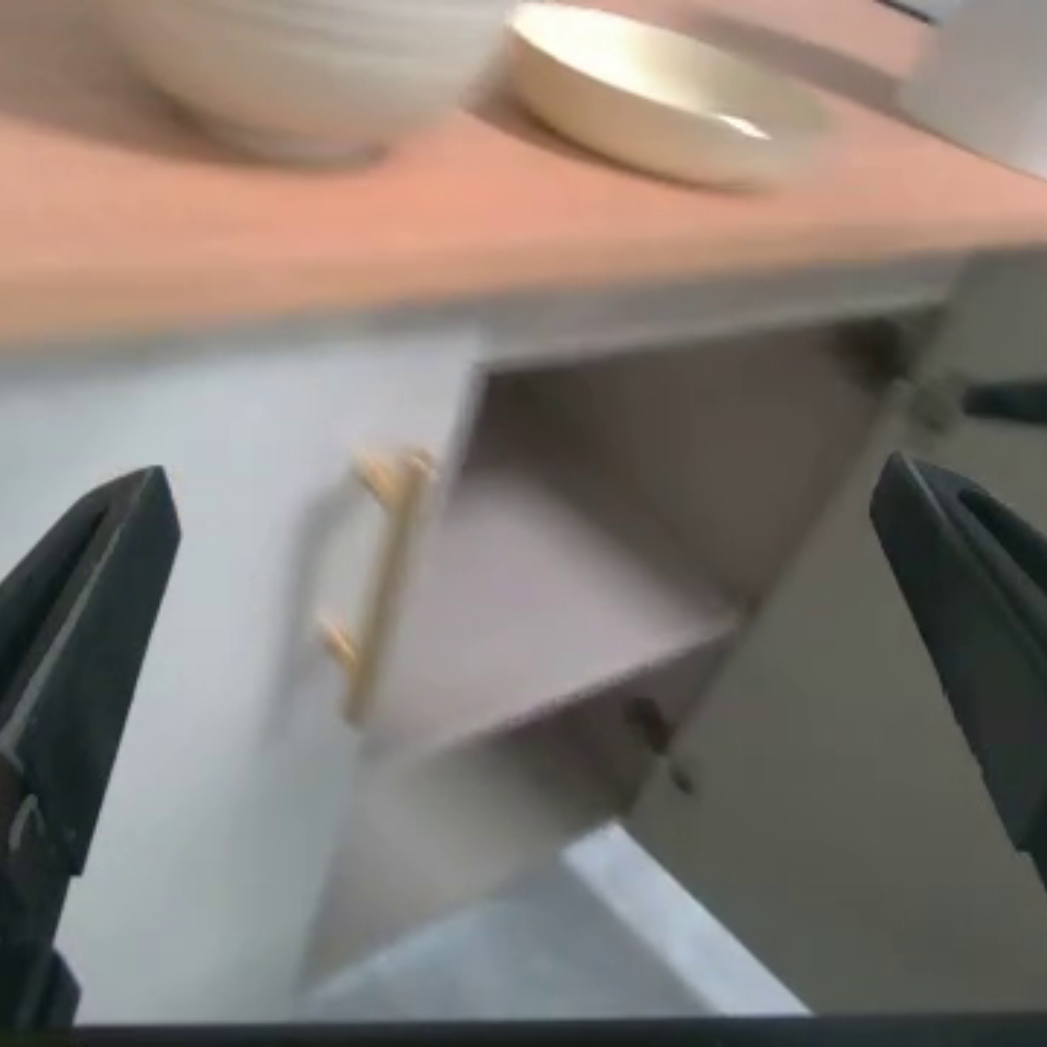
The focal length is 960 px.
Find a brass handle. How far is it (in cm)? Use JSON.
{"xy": [394, 475], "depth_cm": 36.1}
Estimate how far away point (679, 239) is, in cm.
35.9
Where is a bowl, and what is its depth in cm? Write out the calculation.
Position in the image: (309, 77)
Edge pixels: (155, 81), (478, 81)
Size in the image = 478 - 155 = 323 px
True size ≈ 9.7 cm
Depth = focal length × true size / size in the image = 960 × 9.7 / 323 = 28.8 cm
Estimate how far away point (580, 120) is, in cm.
37.6
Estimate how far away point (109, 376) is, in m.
0.264
